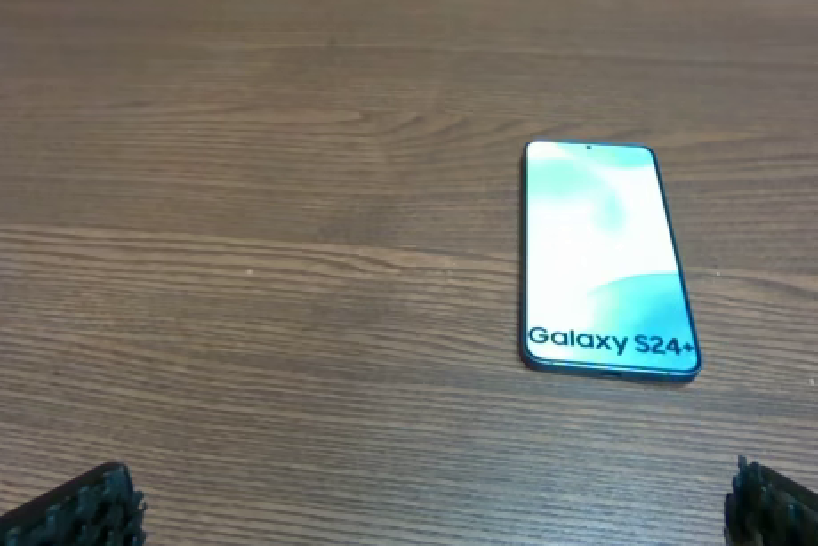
The phone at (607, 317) is on the left or the right of the end effector? Answer: right
Please tell me the depth of the phone as seen from the camera. Answer in cm. Leave out the unit. Answer: 25.6
